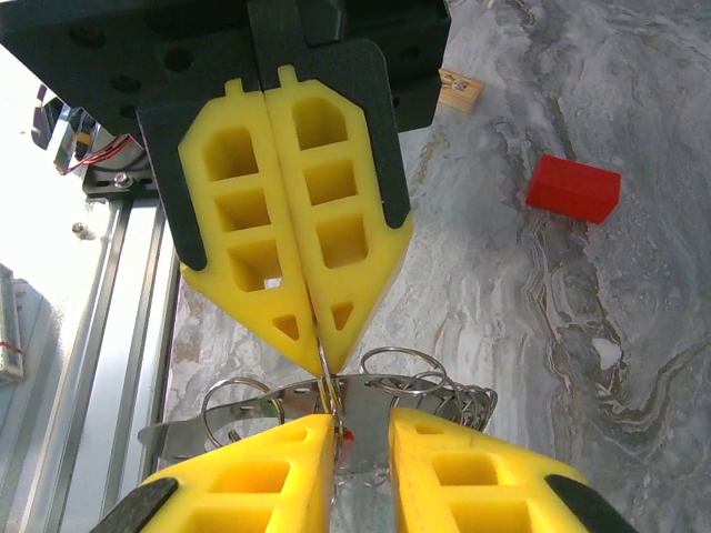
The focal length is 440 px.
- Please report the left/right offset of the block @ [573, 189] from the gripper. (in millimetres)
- right: 160 mm
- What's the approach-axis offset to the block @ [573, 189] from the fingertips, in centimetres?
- 24.4 cm
